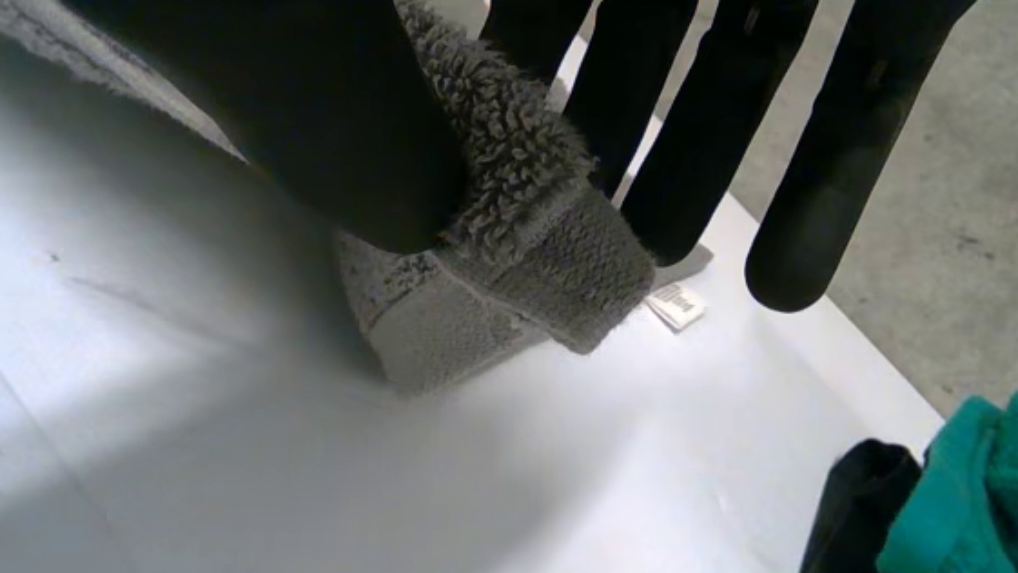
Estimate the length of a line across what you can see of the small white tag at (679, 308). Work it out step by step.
Actual span ~ 2.3 cm
Endpoints: (661, 289), (692, 322)
Span in pixels = sqrt((692 - 661)**2 + (322 - 289)**2) = 45 px
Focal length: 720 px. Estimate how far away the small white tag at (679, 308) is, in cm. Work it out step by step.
Depth = focal length * actual span / span in pixels = 720 * 2.3 / 45 = 36.8 cm
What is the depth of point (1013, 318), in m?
0.54
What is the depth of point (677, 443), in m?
0.28
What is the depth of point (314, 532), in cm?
15.7
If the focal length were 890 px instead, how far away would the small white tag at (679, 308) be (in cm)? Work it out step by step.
Depth = focal length * actual span / span in pixels = 890 * 2.3 / 45 = 45.5 cm
